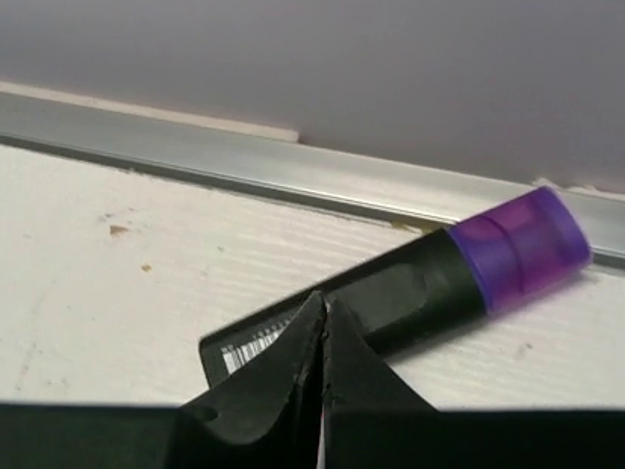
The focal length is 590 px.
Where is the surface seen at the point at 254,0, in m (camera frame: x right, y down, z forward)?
(-0.017, -0.070, 0.179)

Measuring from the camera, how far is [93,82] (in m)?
0.246

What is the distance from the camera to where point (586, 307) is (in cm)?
15.7

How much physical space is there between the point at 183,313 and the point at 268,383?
91 millimetres

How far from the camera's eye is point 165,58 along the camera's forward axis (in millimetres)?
216

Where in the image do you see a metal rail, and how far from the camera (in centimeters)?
[247, 162], 22.4 centimeters

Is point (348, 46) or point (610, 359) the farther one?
point (348, 46)

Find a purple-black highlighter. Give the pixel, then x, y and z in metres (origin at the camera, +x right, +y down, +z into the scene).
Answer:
[472, 267], at (0.042, 0.008, 0.151)

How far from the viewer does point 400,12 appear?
16.5cm

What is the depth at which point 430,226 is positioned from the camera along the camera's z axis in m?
0.197

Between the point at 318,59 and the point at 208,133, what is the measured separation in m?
0.062

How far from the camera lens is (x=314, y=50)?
0.188 m

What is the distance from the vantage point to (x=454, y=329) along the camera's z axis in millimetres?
153

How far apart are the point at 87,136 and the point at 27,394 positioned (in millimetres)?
111

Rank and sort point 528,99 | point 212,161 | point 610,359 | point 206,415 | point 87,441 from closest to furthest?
point 87,441
point 206,415
point 610,359
point 528,99
point 212,161

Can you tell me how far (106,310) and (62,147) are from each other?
0.302 ft

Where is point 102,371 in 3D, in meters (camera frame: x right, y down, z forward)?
(-0.060, 0.039, 0.172)

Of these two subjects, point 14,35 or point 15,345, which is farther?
point 14,35

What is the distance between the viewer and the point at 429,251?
0.155m
